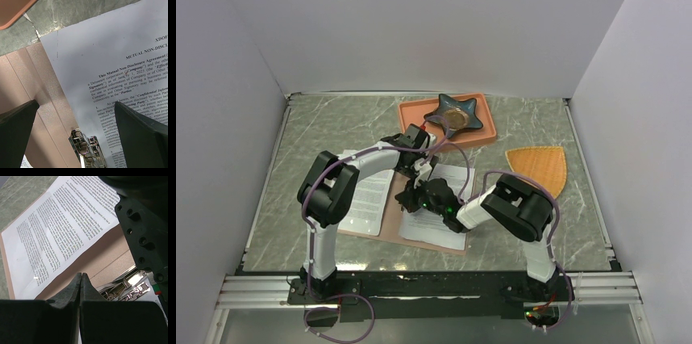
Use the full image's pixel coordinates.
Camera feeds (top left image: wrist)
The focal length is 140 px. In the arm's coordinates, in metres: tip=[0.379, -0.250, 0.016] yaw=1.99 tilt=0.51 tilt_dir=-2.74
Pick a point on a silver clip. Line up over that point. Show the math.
Silver clip: pixel (86, 149)
Spot straight below the gripper: (74, 102)
Error right in the picture ~ 0.014 m
Error up in the picture ~ -0.064 m
Picture right, in the arm's axes = (cos(yaw), sin(yaw)) = (cos(1.99), sin(1.99)) = (-0.407, 0.913)
Picture up, in the arm's axes = (-sin(yaw), cos(yaw)) = (-0.913, -0.407)
Move = error right * picture right + error up * picture up = 0.014 * (-0.407, 0.913) + (-0.064) * (-0.913, -0.407) = (0.053, 0.039) m
New position = tip + move = (0.379, -0.250) + (0.053, 0.039) = (0.432, -0.211) m
Length of the move = sqrt(0.053**2 + 0.039**2) = 0.066 m
Lined up before the move (within 0.02 m)? 0.066 >= 0.02, so no
